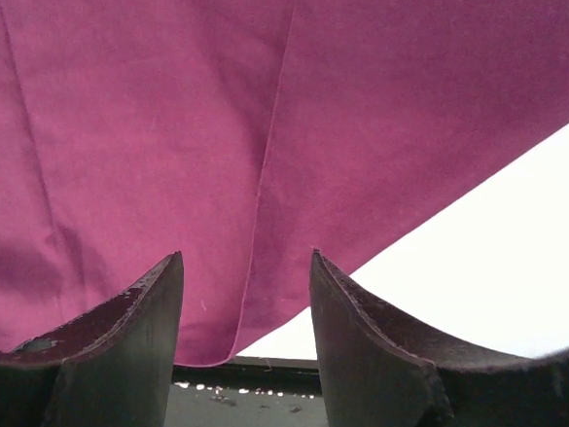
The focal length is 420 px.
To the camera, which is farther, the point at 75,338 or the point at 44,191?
the point at 44,191

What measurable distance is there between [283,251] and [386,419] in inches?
7.49

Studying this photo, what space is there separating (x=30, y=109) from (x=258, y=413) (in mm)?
263

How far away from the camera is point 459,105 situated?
8.62 inches

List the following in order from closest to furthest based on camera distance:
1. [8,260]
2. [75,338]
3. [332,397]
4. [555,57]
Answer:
[75,338], [332,397], [555,57], [8,260]

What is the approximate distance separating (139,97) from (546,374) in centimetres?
24.5

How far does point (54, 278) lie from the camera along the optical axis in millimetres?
293

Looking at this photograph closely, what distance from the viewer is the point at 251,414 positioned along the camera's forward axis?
308mm

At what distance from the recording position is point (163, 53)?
0.232m

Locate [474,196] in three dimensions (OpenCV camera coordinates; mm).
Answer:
(102, -9, 235)

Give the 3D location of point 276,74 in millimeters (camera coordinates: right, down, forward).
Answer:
(-5, -75, 227)

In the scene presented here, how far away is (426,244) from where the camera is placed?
248 millimetres

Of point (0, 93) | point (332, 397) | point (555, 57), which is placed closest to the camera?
point (332, 397)

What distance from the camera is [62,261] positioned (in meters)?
0.288

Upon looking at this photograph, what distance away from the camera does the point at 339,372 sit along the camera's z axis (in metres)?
0.102

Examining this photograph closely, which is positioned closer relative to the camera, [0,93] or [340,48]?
[340,48]

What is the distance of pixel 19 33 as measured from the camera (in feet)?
0.787

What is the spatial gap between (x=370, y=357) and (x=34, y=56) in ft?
0.872

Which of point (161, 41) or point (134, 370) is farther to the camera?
point (161, 41)

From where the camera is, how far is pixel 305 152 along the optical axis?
238 mm

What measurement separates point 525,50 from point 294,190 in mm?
131

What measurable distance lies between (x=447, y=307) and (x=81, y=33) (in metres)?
0.270

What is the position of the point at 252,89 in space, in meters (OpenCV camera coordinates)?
(-0.018, -0.068, 0.231)
